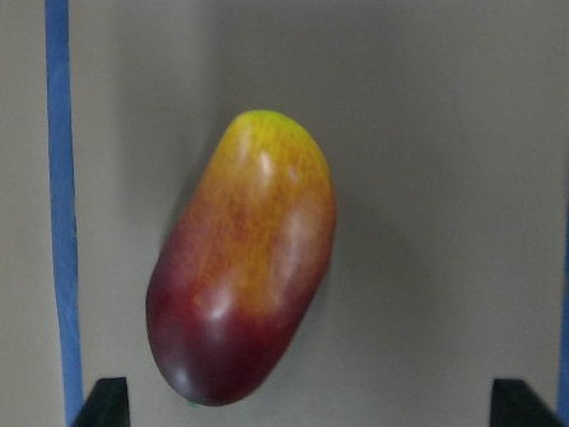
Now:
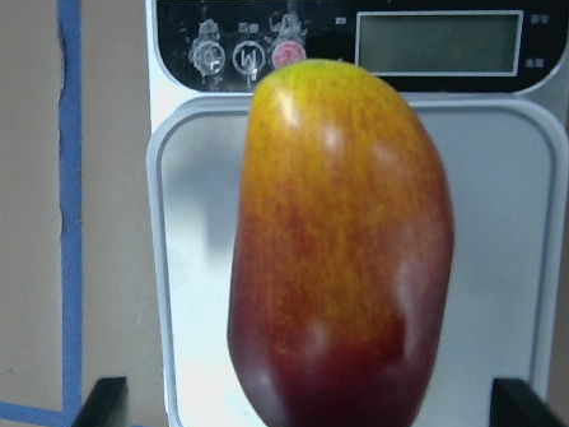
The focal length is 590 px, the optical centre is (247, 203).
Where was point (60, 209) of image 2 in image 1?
[562, 268]
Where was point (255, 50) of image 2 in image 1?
out of view
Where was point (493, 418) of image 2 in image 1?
on the gripper
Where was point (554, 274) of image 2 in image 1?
out of view
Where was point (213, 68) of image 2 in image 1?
out of view
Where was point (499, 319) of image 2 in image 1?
out of view
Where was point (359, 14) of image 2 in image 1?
out of view
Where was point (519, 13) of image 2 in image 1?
out of view
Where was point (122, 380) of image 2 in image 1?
on the gripper
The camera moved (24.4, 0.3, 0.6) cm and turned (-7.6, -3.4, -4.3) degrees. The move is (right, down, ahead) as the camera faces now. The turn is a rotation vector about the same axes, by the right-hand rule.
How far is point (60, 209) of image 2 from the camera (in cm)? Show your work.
Same point in image 1: (562, 268)
Lens distortion: small
Corrected for the turn = (562, 268) rotated by (7.6, 3.4, 4.3) degrees = (603, 216)
Parallax in x = 603 - 60 = 543 px
Pixels from centre = 603 - 247 = 356 px
Depth = (focal length * move right - pixels from centre * move ahead) / parallax = (590 * 24.4 - 356 * 0.6) / 543 = (14396 - 213.6) / 543 = 14182.4 / 543 = 26.1 cm
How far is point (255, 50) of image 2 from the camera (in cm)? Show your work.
Same point in image 1: out of view, so can't triangulate
Depth by eye ≈ 21.2 cm
